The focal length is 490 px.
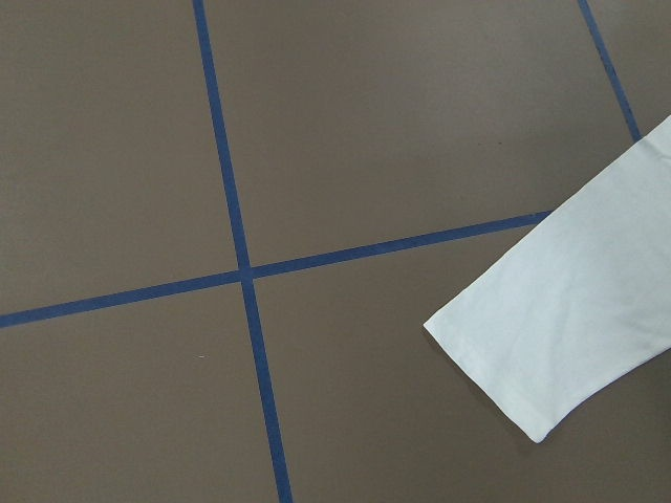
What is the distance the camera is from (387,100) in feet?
1.529

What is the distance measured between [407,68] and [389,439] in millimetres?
342

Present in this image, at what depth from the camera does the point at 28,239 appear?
40.1 centimetres

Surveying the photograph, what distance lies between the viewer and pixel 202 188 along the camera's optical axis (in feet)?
1.401

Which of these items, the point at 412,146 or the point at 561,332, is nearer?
the point at 561,332

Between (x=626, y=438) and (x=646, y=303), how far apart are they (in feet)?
0.395

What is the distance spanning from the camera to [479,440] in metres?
0.395

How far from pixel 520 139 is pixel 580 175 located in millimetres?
66

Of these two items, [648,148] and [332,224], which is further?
[648,148]

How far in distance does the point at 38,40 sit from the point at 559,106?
0.500 m

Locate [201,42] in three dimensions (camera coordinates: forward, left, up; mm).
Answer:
(463, 127, 202)

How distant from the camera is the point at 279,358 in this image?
39.7 cm

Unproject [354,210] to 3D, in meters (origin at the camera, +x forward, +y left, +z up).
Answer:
(0.435, -0.017, 0.040)

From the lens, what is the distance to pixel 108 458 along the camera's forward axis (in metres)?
0.366

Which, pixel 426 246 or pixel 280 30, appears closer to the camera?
pixel 426 246

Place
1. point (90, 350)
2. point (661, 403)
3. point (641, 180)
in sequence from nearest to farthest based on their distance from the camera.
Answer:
point (90, 350) → point (661, 403) → point (641, 180)

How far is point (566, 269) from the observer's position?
17.28 inches

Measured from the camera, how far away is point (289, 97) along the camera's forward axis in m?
0.457

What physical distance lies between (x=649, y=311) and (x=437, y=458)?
0.768ft

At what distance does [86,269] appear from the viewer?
400mm

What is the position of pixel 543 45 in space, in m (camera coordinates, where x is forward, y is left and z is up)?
(0.500, -0.213, 0.215)

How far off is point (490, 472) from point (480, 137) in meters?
0.296

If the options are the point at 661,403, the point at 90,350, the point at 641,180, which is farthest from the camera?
the point at 641,180
